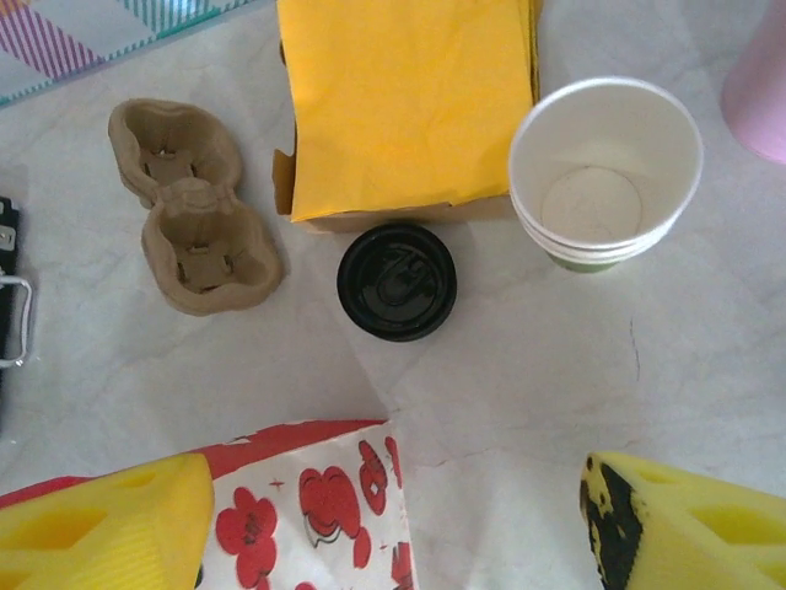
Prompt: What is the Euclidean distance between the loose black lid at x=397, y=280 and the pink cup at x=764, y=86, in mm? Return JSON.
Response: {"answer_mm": 266}

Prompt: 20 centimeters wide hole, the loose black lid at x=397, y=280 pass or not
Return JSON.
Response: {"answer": true}

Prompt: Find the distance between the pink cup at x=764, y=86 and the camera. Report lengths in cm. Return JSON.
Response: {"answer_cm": 28.9}

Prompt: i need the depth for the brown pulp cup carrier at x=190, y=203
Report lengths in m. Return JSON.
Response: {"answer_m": 0.418}

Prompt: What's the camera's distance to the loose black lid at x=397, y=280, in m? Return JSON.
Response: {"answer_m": 0.385}

